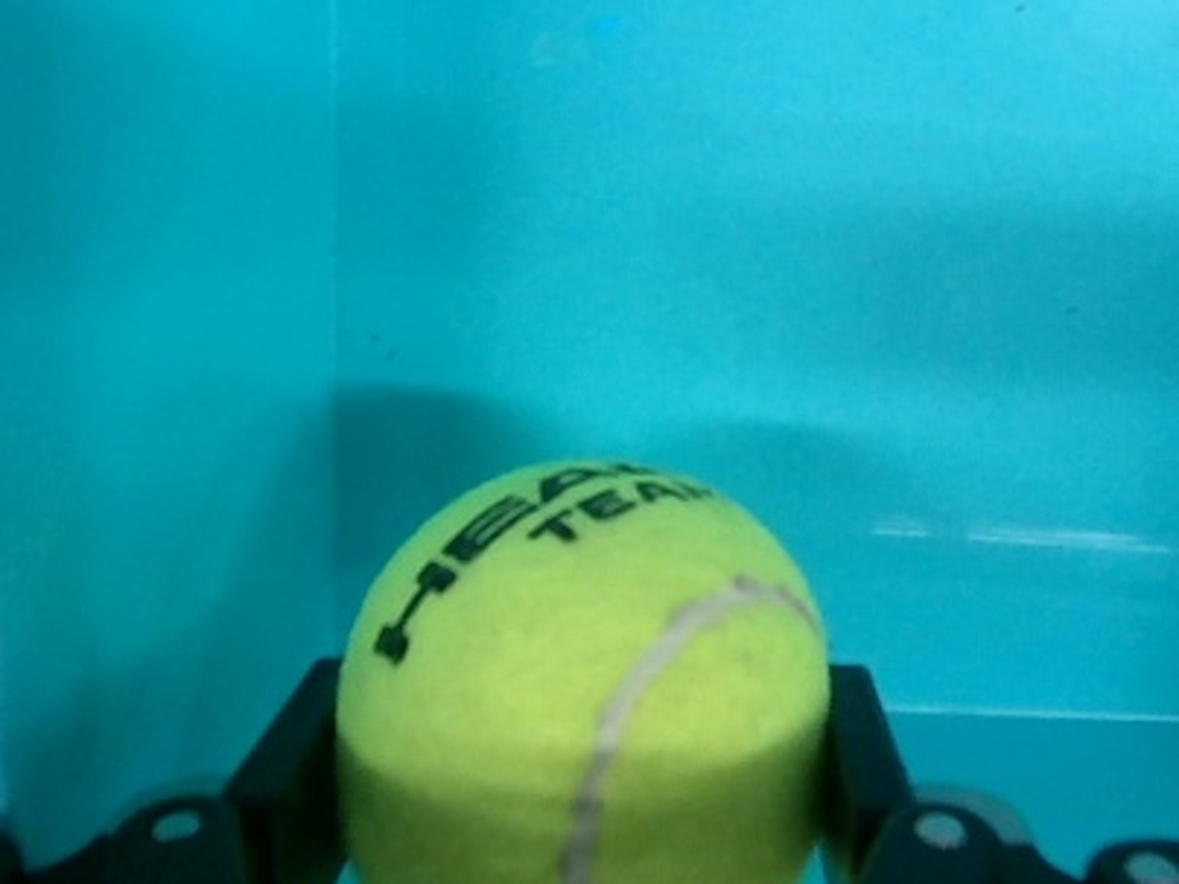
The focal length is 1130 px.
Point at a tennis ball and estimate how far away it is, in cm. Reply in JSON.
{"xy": [585, 704], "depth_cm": 12.1}
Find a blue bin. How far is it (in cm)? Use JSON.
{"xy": [961, 83], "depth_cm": 19.5}
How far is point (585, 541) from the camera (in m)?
0.135
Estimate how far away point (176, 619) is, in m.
0.147
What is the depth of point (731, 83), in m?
0.193
